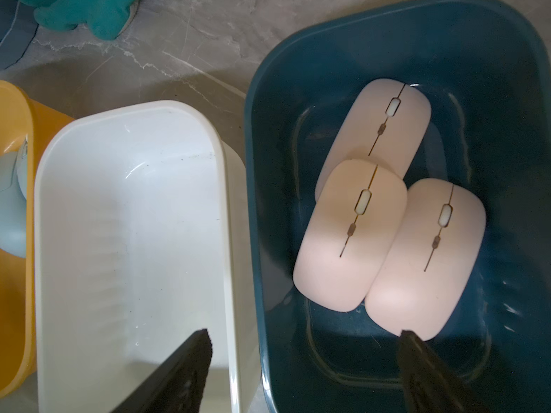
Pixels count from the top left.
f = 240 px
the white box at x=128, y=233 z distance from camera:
9.9 in
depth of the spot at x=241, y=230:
6.4 in
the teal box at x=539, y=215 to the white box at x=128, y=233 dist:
12.6 in
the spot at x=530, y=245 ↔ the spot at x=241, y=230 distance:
6.7 in
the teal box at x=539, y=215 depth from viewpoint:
4.5 in
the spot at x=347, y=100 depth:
7.6 in
